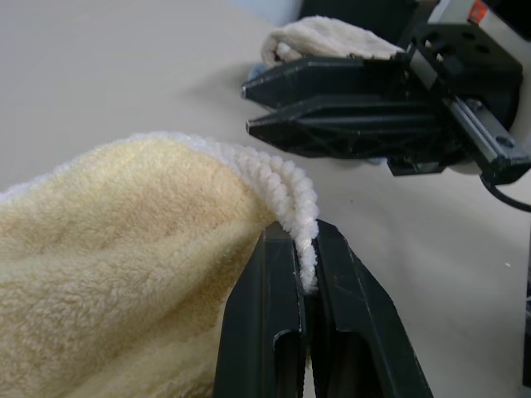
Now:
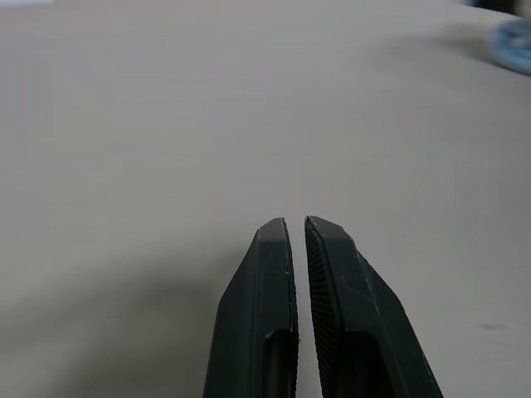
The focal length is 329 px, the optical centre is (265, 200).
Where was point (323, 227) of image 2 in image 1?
on the gripper
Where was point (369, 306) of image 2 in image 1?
on the gripper
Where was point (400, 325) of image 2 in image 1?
on the gripper
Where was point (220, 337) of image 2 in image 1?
on the gripper
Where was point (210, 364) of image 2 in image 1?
on the gripper
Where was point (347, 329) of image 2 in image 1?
on the gripper
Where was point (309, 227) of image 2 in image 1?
on the gripper
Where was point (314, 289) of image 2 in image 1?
on the gripper
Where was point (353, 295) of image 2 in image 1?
on the gripper
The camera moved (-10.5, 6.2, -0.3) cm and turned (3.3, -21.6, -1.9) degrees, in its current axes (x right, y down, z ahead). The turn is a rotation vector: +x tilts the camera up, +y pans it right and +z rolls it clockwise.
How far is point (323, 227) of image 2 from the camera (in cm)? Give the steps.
Same point in image 1: it moves with the camera, so can't triangulate
Depth: about 8.5 cm
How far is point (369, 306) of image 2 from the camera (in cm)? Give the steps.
Same point in image 1: it moves with the camera, so can't triangulate
Depth: about 6.2 cm
